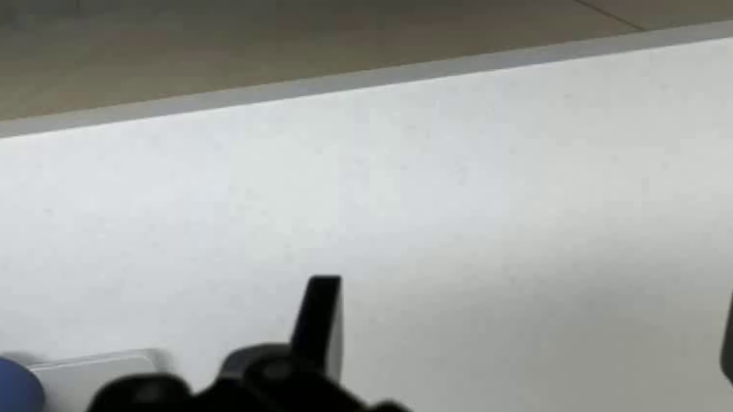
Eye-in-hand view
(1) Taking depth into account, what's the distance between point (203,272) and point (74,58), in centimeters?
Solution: 35.5 cm
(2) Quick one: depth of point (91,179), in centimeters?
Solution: 43.4 cm
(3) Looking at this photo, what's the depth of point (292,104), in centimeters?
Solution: 41.9 cm
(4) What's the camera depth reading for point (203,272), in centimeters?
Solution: 46.0 cm
